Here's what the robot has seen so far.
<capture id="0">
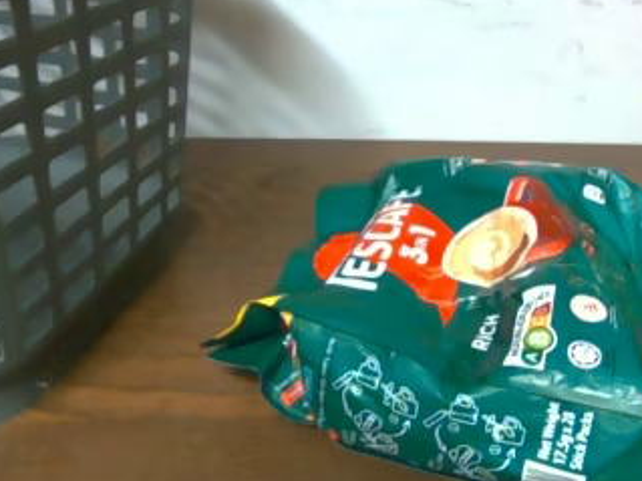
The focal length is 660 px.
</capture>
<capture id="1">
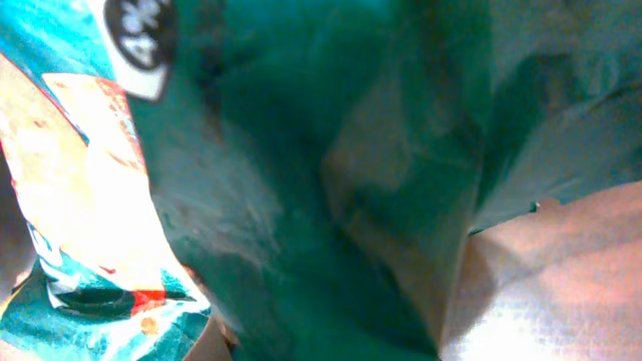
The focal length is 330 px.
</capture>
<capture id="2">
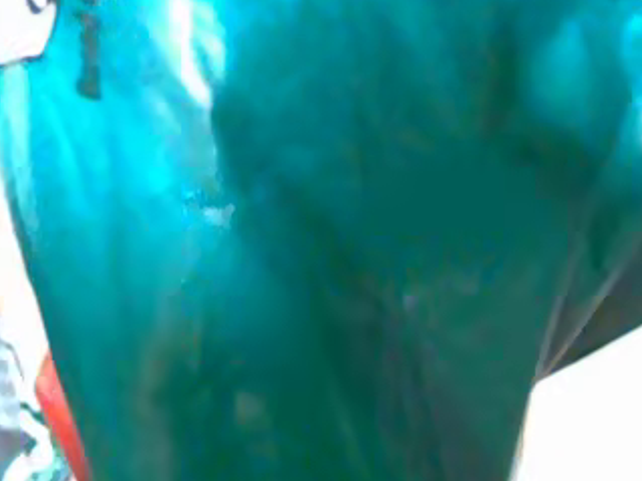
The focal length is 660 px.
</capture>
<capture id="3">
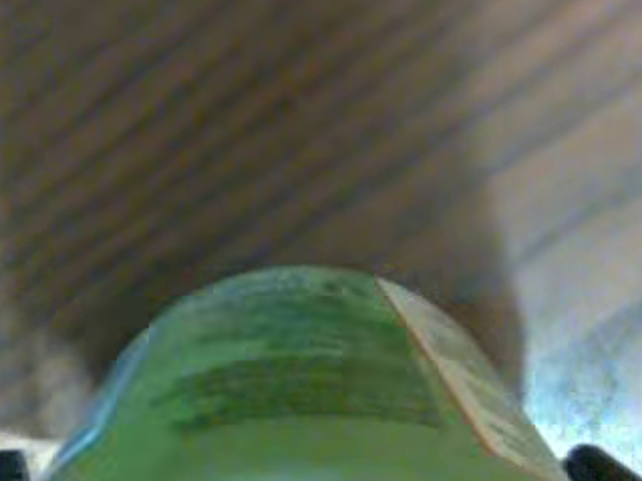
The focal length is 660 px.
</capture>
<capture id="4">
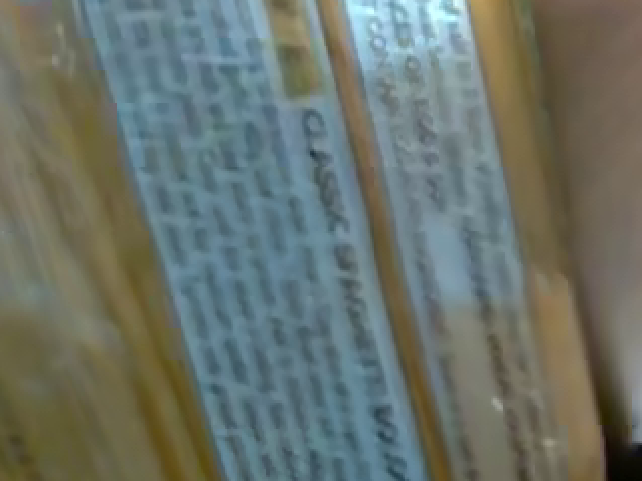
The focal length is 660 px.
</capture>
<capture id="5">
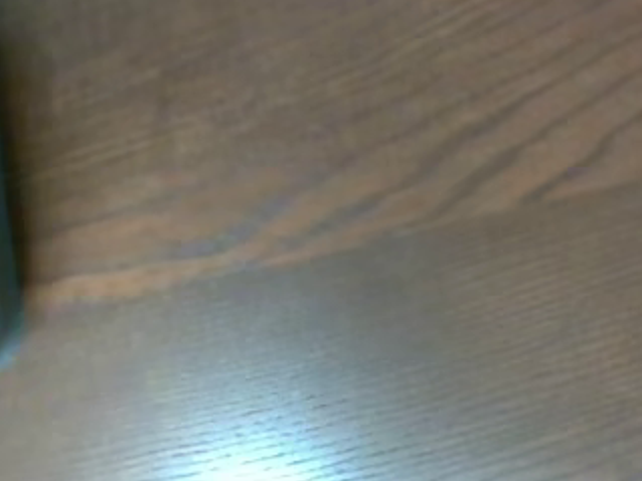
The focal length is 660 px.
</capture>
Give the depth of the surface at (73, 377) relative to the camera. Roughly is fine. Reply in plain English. It's 370 mm away.
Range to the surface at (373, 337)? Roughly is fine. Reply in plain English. Approximately 348 mm.
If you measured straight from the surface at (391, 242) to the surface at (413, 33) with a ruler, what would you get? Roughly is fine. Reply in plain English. My estimate is 108 mm.
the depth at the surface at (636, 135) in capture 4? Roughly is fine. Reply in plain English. 89 mm.
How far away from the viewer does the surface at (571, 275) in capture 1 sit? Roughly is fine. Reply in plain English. 97 mm, roughly.
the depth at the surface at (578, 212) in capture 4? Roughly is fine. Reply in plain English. It's roughly 91 mm from the lens.
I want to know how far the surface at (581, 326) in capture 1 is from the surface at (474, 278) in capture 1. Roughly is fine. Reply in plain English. Straight line: 33 mm.
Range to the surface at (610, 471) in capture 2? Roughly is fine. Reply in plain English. It's about 613 mm away.
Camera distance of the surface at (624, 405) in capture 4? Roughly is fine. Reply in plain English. It's about 95 mm away.
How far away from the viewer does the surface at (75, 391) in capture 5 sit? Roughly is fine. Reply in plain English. 370 mm or so.
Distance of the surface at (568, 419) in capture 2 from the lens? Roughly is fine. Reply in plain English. About 575 mm.
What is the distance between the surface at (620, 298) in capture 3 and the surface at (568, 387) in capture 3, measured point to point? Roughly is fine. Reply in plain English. It comes to 17 mm.
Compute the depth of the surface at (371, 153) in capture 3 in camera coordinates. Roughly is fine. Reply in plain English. About 100 mm from the camera.
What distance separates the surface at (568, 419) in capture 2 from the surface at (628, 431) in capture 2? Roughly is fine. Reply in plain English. My estimate is 57 mm.
